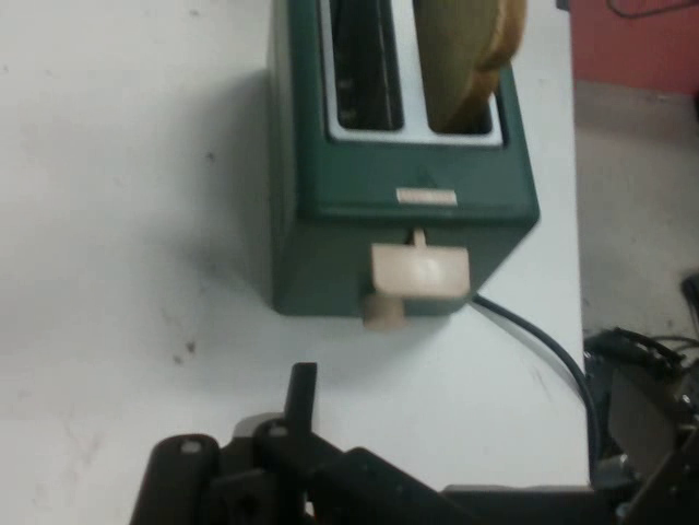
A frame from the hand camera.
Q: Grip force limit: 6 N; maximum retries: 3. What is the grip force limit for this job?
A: 6 N
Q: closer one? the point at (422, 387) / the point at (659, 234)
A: point at (422, 387)
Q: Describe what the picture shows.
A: A two-slot toaster with a slice of bread sticking out of one slot sits on a white table, with black gripper parts at the bottom of the view.
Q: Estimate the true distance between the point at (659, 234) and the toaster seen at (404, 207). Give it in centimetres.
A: 96.7
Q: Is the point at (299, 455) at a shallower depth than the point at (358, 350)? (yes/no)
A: Yes.
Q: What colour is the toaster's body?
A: Dark green
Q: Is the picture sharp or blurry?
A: It is somewhat blurry, with soft edges throughout.
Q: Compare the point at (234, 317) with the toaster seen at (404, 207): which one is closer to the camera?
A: toaster seen at (404, 207)
